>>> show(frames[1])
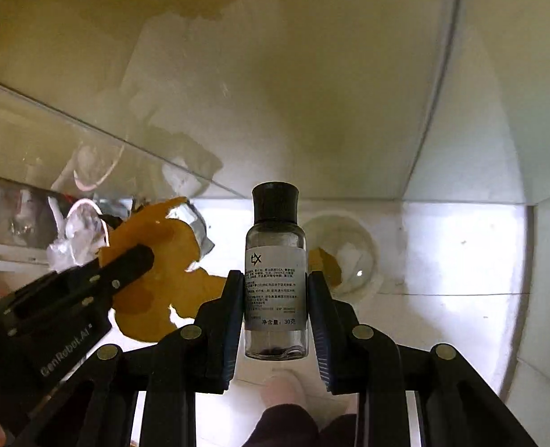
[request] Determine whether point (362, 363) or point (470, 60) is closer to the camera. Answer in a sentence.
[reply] It's point (362, 363).
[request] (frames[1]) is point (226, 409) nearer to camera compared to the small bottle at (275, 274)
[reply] Nope.
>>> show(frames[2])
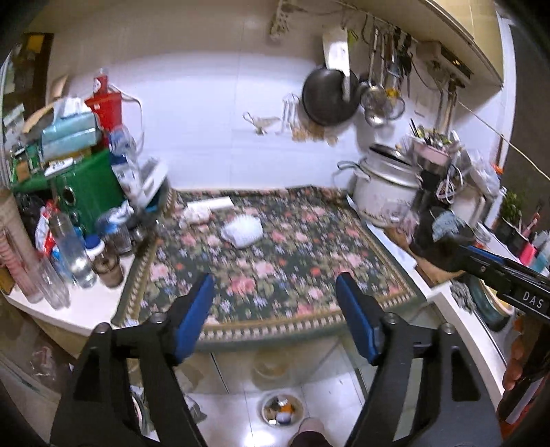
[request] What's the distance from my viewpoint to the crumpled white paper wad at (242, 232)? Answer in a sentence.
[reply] I'd say 59.2cm.
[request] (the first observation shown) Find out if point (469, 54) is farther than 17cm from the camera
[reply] Nope.
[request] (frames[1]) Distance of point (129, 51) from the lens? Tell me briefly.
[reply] Somewhere near 11.3cm.
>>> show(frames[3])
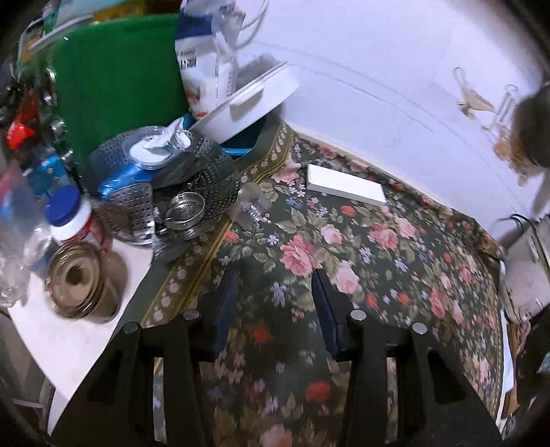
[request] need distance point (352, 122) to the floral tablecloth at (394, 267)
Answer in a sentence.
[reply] That's roughly 30.2cm.
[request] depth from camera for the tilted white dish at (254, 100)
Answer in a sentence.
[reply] I'd say 24.3cm.
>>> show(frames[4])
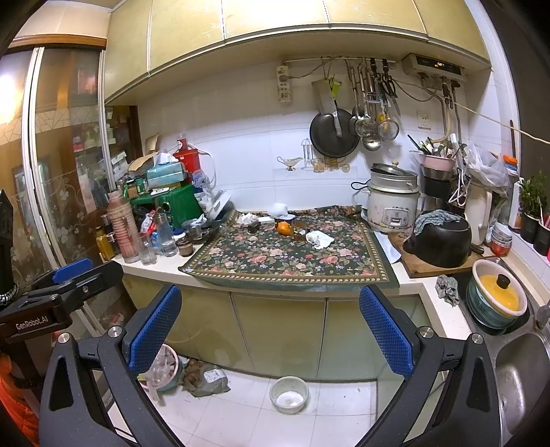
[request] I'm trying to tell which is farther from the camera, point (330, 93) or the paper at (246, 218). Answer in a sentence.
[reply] It would be the paper at (246, 218).
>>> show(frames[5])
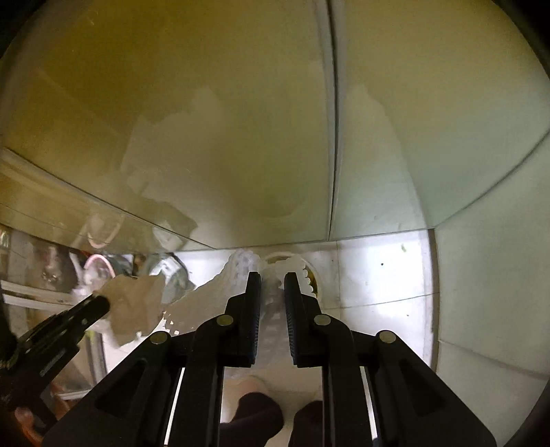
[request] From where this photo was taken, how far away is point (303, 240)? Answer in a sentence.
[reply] Its depth is about 58.3cm.
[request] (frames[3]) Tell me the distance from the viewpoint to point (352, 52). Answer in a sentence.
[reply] The camera is 28.5cm from point (352, 52).
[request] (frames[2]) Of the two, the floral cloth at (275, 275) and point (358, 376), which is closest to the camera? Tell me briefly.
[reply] The floral cloth at (275, 275).
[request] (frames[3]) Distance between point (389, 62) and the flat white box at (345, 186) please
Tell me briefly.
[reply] Straight line: 27.2cm.
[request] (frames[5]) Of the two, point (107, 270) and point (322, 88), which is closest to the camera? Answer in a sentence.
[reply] Point (322, 88) is closest.
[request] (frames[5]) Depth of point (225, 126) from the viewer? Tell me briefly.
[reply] Approximately 15.3cm.
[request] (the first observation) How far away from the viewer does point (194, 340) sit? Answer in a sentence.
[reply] I'd say 7.4cm.
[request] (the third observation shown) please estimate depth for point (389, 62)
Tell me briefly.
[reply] Close to 27.3cm.
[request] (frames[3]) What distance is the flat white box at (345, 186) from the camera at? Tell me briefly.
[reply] Roughly 38.3cm.
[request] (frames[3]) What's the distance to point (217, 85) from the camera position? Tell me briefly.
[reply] Approximately 23.8cm.
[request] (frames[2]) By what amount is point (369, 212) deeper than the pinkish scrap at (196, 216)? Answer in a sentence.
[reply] That's about 10.1cm.
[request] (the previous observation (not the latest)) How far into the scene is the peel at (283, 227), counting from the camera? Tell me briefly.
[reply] Close to 94.0cm.
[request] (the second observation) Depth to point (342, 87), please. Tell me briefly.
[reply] Roughly 54.9cm from the viewpoint.
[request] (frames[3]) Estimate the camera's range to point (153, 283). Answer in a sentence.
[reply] Its depth is about 21.1cm.
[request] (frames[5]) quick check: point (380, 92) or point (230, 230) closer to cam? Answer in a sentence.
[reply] Point (380, 92) is the nearer one.
